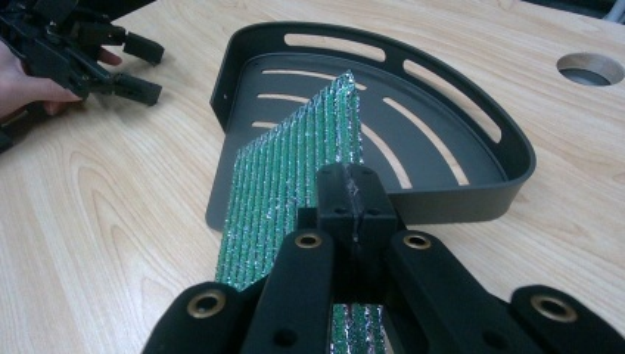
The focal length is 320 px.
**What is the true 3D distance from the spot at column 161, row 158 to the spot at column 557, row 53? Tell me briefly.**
Somewhere around 38.6 centimeters.

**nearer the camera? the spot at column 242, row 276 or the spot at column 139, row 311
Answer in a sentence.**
That would be the spot at column 242, row 276.

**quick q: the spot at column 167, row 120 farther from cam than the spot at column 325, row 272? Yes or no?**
Yes.

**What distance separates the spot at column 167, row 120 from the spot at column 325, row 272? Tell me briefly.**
About 30.9 centimeters.

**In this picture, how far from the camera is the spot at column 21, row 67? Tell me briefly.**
Close to 29.8 centimeters.

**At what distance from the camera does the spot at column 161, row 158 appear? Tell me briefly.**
Roughly 29.0 centimeters from the viewpoint.

